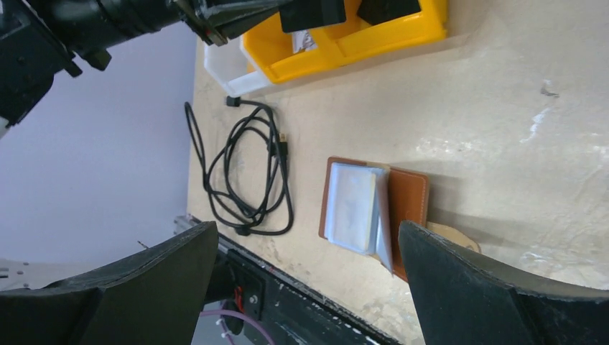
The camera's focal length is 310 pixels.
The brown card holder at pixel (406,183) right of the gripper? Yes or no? Yes.
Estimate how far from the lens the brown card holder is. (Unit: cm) Roughly 29.4 centimetres.
